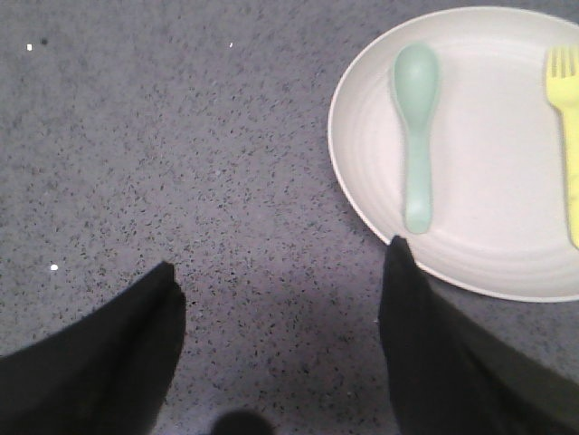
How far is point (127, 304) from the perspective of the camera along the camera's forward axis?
90 millimetres

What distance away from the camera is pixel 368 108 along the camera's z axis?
0.343m

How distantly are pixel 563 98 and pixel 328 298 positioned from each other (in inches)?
8.78

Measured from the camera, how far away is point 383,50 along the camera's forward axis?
340 mm

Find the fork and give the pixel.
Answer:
(569, 136)

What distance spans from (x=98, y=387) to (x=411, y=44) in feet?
1.101

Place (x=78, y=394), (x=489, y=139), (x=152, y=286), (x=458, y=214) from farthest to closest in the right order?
(x=489, y=139) > (x=458, y=214) > (x=152, y=286) > (x=78, y=394)

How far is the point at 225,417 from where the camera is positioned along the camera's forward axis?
26.0cm

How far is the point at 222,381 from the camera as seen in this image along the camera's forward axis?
10.61 inches

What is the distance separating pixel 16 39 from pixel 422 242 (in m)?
0.418

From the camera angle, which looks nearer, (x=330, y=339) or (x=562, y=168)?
(x=330, y=339)

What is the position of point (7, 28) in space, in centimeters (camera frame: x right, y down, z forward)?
(-27.8, -16.6, 43.9)

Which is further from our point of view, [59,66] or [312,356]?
[59,66]

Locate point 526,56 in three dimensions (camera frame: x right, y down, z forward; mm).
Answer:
(183, -109, 348)

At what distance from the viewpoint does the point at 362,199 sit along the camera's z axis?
0.296 m

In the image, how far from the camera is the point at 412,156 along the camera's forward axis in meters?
0.319

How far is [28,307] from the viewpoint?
30.2 centimetres

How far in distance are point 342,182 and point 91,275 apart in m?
0.184
